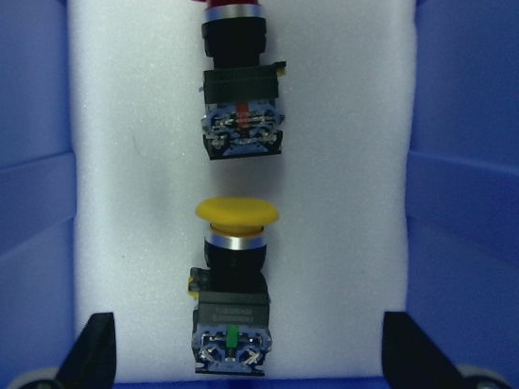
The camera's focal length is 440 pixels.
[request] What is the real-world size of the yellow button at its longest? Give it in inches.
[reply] 1.5 inches
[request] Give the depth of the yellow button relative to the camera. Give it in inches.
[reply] 7.7 inches
